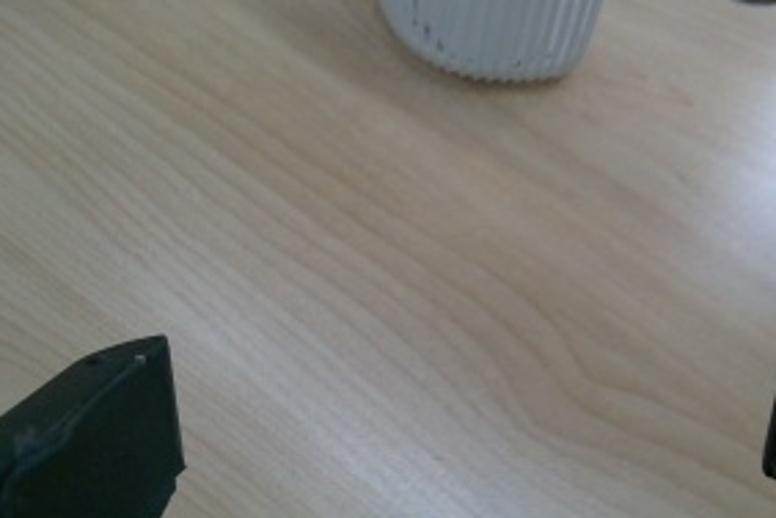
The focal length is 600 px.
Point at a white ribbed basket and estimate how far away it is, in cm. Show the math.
Location: (488, 34)
Endpoints: (397, 34), (590, 34)
Span in pixels = 590 - 397 = 193 px
Physical span ≈ 8.5 cm
Distance = focal length * physical span / span in pixels = 600 * 8.5 / 193 = 26.4 cm
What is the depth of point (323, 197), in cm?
22.7
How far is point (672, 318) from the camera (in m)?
0.21
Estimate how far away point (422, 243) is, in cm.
21.8
